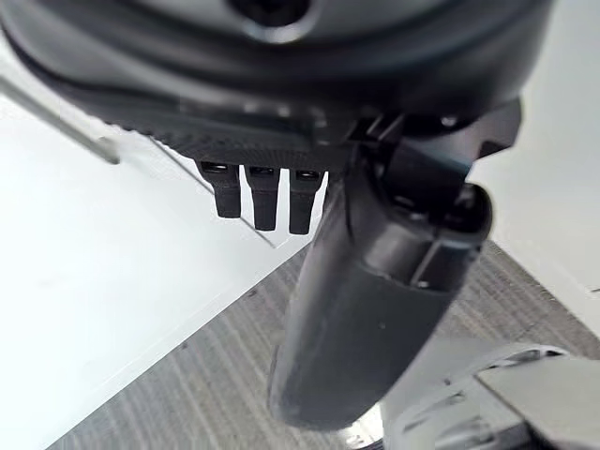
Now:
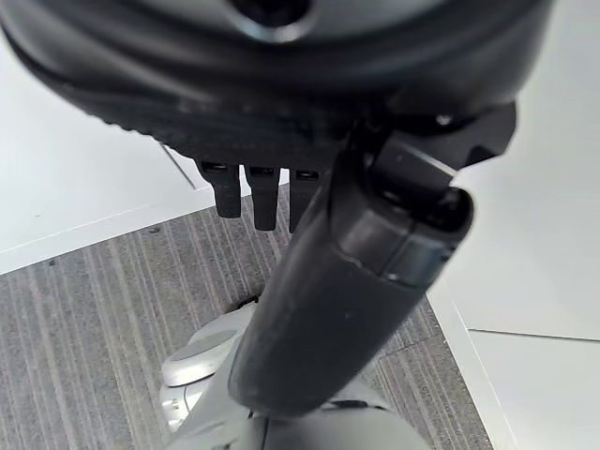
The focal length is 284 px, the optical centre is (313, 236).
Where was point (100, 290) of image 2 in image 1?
[227, 356]
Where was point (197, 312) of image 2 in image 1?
hidden
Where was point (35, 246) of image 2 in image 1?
[170, 336]
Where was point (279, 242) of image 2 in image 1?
hidden
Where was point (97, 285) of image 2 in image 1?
[224, 353]
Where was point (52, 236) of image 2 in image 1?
[181, 324]
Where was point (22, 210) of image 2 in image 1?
[158, 310]
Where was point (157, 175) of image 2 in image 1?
[245, 248]
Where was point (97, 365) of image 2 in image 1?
[244, 423]
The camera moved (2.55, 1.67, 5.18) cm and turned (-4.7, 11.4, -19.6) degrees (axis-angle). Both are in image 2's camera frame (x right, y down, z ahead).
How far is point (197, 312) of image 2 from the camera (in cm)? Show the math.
In image 1: hidden, so can't triangulate
Depth ≈ 60.0 cm
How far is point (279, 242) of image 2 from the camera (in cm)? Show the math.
In image 1: hidden, so can't triangulate
Depth ≈ 63.8 cm
